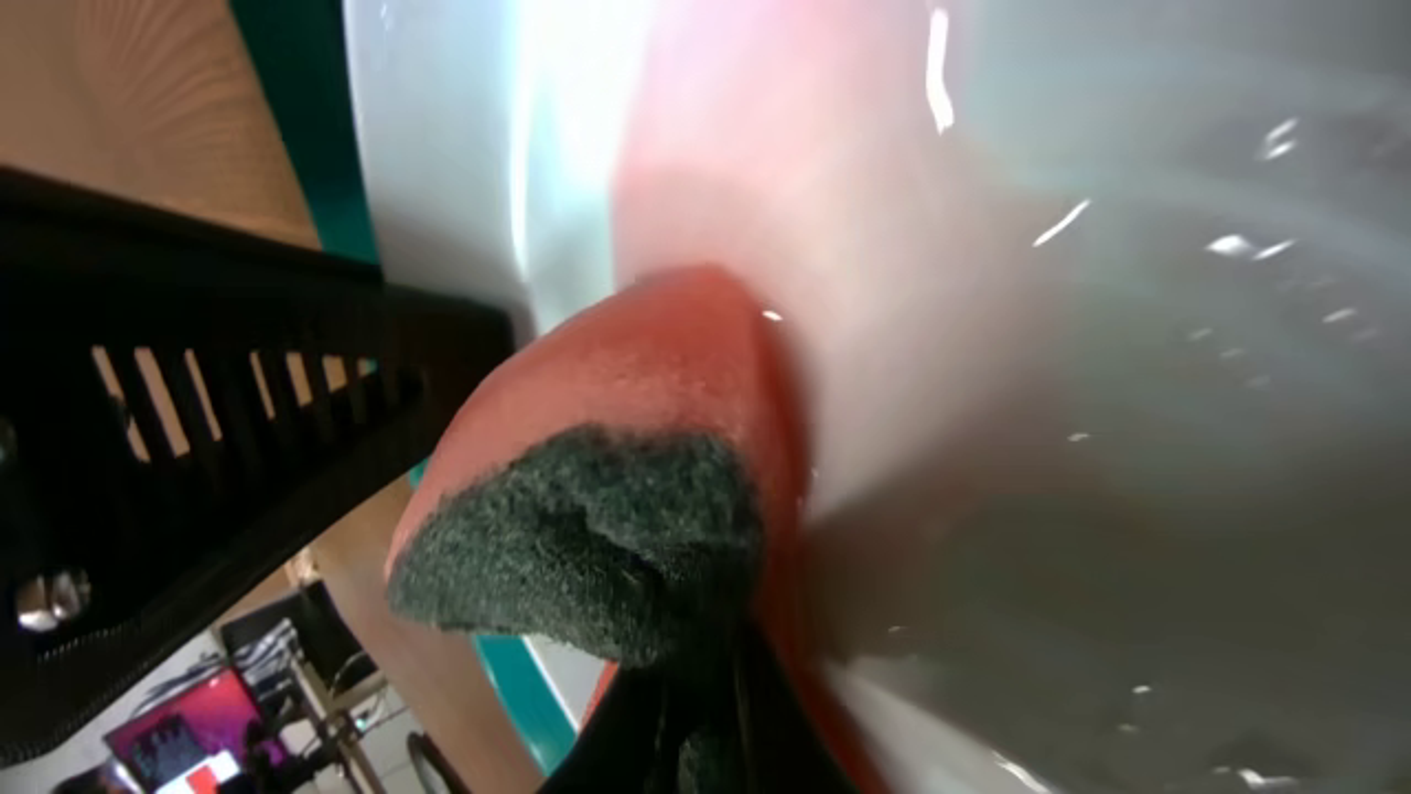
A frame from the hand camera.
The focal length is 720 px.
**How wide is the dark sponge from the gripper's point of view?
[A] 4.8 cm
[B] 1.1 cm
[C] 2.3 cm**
C

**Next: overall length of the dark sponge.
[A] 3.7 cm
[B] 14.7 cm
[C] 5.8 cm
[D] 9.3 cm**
A

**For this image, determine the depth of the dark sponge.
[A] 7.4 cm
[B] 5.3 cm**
A

